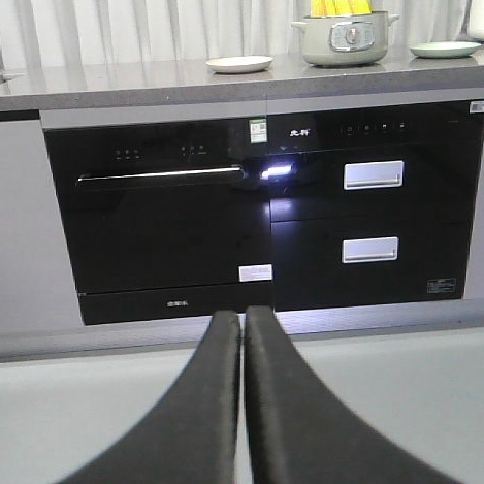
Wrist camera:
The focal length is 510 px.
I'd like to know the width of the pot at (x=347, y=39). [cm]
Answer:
12.3 cm
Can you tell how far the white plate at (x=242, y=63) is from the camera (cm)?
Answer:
148.7 cm
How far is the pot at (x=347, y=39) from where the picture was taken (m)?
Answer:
1.359 m
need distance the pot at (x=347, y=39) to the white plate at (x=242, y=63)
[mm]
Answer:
306 mm
